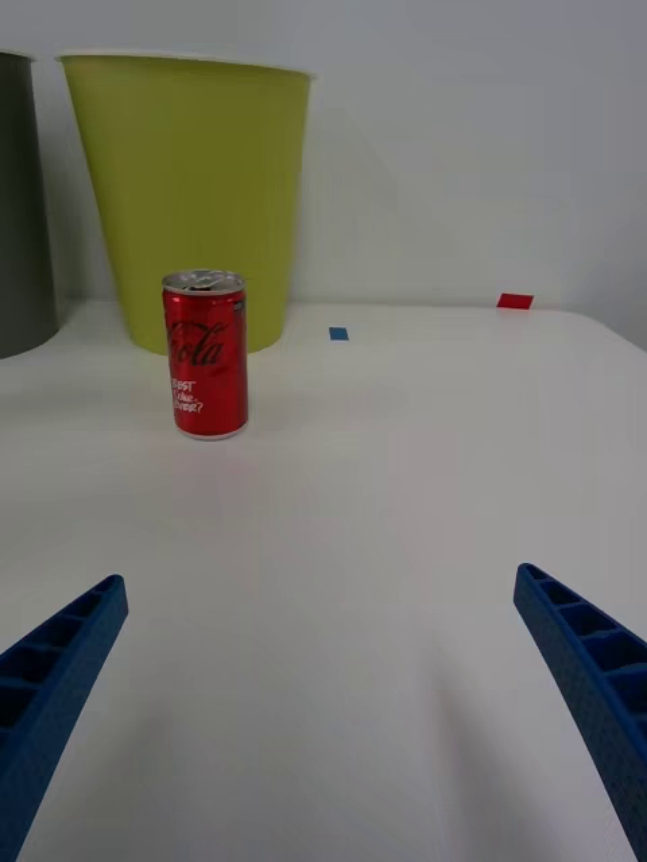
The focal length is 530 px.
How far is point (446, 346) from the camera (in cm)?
54.4
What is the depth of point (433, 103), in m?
0.547
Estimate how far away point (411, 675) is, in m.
0.218
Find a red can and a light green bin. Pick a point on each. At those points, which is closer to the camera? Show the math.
Red can: at (206, 353), depth ≈ 33.1 cm
Light green bin: at (189, 194), depth ≈ 40.8 cm
Compare the depths: 33.1 < 40.8
Closer to the camera: red can
